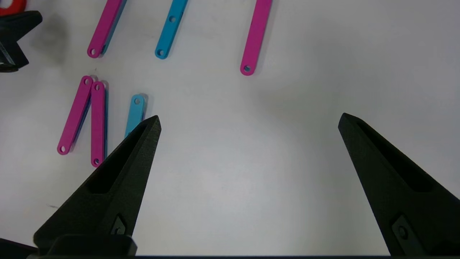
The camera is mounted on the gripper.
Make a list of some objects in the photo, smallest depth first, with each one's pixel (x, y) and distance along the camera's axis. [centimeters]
- magenta plastic strip: [257, 27], 30.9 cm
- blue plastic strip: [160, 46], 33.4 cm
- blue plastic strip: [136, 112], 33.9 cm
- magenta plastic strip: [108, 19], 34.3 cm
- magenta plastic strip: [98, 120], 34.9 cm
- magenta plastic strip: [76, 117], 35.6 cm

